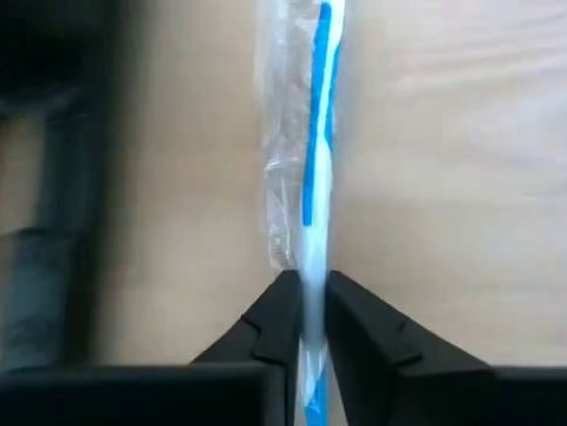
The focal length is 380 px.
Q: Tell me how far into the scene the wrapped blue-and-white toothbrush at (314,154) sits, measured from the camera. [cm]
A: 10.7 centimeters
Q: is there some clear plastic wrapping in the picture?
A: yes, there's clear crinkly plastic near the middle.
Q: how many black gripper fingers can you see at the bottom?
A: there are two black gripper fingers.
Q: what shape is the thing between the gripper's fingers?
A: it's long and thin, like a stick.
